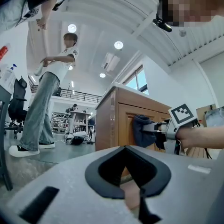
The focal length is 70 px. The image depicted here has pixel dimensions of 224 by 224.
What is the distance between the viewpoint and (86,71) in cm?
662.3

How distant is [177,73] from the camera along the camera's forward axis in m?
1.795

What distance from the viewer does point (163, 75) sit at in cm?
233.6

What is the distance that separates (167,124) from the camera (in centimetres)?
18.1

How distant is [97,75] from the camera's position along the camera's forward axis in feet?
22.565

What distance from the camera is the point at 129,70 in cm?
482.1

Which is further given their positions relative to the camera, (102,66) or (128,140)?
(102,66)

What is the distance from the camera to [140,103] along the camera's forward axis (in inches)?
12.99

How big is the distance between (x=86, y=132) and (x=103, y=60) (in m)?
5.900

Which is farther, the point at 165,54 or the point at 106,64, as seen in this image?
the point at 106,64

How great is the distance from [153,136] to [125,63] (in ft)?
20.792

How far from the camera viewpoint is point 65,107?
233.99 inches

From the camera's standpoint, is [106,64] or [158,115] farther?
[106,64]

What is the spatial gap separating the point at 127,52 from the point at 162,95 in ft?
13.503

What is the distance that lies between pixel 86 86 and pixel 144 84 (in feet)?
17.912

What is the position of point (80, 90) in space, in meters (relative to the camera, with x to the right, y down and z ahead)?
(-3.069, -2.059, 6.595)

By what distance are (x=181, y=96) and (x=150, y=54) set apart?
1741 millimetres

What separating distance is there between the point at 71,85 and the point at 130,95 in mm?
7631

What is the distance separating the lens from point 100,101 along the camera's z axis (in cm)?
46.5

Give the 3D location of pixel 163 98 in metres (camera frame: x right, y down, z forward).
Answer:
(2.039, -0.561, 2.327)

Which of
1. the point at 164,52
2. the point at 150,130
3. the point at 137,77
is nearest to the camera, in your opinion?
the point at 150,130

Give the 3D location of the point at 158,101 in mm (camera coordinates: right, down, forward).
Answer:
(316, -70, 416)

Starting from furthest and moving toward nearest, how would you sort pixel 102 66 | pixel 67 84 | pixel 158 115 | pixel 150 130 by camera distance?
pixel 67 84, pixel 102 66, pixel 158 115, pixel 150 130
